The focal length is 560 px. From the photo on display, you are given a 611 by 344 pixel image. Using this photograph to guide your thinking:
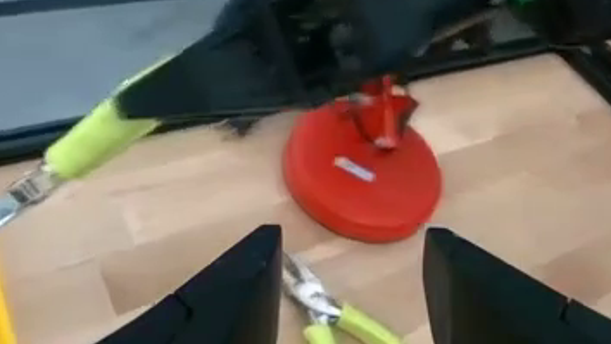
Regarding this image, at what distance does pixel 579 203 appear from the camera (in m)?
0.593

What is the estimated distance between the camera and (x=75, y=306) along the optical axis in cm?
37.6

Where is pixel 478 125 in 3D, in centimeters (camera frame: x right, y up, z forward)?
(19.3, 5.2, 62.5)

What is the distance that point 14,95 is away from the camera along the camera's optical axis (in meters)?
1.536

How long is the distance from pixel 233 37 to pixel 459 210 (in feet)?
1.174

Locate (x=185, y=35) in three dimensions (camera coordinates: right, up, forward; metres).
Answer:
(-0.415, 0.470, 1.907)

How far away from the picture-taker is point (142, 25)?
187.5 cm

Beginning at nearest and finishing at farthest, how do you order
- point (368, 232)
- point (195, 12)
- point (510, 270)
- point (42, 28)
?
point (510, 270) < point (368, 232) < point (42, 28) < point (195, 12)

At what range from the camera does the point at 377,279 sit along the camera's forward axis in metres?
0.462

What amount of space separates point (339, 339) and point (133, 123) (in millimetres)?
243

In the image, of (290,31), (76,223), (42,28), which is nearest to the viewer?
(290,31)

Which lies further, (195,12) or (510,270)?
(195,12)

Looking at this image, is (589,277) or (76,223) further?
(589,277)

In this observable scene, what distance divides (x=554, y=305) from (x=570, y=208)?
22.33 inches

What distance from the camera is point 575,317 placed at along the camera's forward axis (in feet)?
0.231

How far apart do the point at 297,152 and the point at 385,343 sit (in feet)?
0.566

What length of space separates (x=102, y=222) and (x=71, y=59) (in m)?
1.435

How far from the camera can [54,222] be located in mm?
408

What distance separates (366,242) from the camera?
480 mm

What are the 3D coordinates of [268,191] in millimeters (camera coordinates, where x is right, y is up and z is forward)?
(-32, -16, 484)

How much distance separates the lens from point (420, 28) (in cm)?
19.5

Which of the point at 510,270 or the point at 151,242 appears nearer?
the point at 510,270

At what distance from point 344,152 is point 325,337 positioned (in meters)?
0.167
